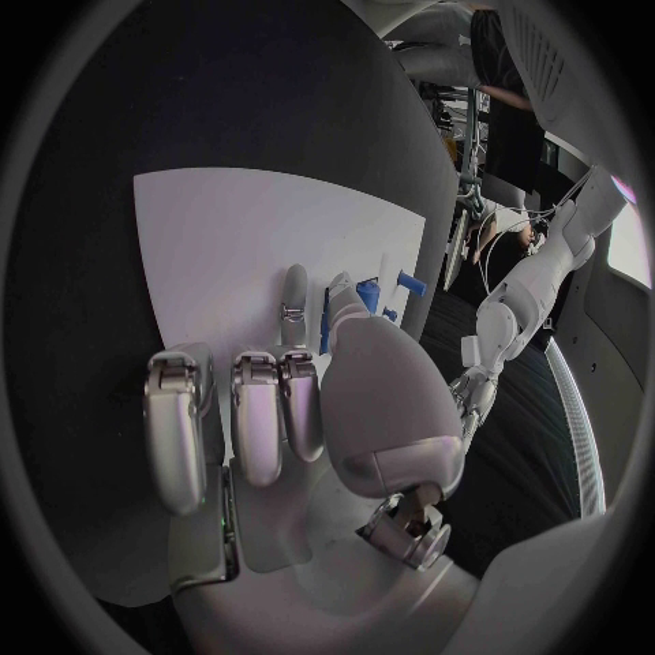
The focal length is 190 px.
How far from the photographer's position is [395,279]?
0.26 m

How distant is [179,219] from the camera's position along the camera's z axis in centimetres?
6.6

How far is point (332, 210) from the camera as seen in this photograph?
5.33 inches

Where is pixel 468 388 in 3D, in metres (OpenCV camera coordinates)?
(0.298, 0.099, 0.297)

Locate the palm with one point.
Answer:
(328, 542)

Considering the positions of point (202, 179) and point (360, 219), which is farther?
point (360, 219)

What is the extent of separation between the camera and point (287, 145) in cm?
9.3

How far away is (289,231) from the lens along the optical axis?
4.56 inches

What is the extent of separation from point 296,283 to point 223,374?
72 millimetres

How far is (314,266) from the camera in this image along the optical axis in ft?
0.47

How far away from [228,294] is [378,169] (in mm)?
176

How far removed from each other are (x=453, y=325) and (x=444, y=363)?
0.70 meters

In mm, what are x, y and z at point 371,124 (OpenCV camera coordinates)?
(47, -158, 133)

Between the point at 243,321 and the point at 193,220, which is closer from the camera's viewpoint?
the point at 193,220

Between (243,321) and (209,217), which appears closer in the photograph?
(209,217)

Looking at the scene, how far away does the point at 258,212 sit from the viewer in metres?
0.10

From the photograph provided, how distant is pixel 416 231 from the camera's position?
279 mm

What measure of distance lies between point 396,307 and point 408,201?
0.14 metres
